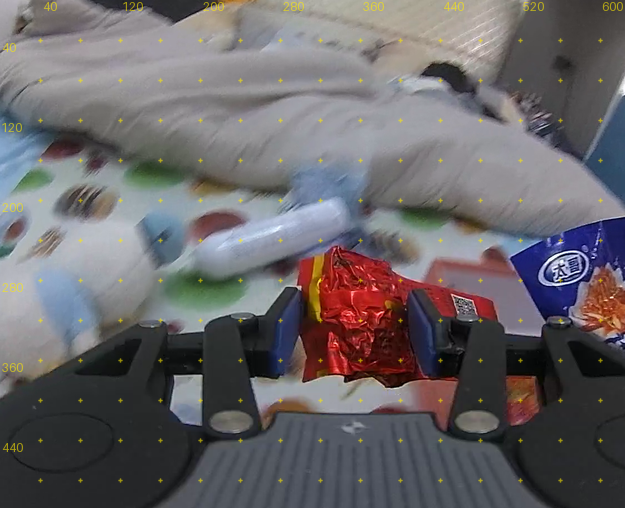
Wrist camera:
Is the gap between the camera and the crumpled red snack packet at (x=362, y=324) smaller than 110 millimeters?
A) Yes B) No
B)
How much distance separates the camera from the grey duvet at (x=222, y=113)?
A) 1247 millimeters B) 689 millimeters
B)
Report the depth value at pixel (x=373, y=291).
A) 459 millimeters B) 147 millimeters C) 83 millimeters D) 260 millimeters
B)
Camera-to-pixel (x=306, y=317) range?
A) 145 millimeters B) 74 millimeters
A)
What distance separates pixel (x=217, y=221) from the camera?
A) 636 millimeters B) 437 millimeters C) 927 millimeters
A)
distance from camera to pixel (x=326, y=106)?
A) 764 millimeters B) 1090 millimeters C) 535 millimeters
A)
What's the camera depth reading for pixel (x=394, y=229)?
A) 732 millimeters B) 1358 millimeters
A)
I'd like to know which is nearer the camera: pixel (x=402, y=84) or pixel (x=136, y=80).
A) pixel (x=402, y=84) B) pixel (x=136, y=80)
B)
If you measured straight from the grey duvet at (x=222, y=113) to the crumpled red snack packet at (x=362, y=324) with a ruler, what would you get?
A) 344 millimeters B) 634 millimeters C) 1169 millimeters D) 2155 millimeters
B)
